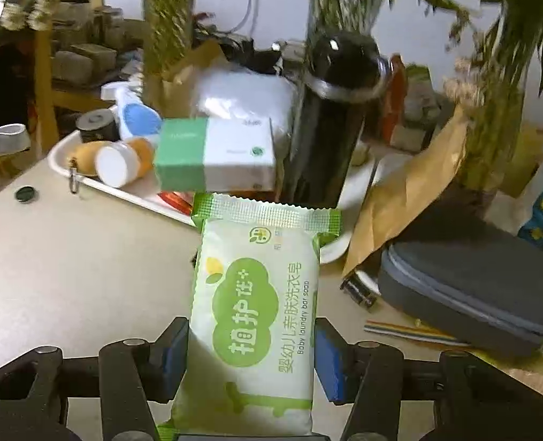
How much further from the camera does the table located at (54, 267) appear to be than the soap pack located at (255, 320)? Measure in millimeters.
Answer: approx. 256 mm
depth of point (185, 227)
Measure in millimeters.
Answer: approx. 462 mm
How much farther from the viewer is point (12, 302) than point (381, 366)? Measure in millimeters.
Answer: approx. 260 mm
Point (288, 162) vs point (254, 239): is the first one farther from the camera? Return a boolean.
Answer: true
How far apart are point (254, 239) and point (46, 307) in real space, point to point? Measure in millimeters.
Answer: approx. 309 mm
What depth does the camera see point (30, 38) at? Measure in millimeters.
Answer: approx. 631 mm
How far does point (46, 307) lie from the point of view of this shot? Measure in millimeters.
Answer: approx. 352 mm
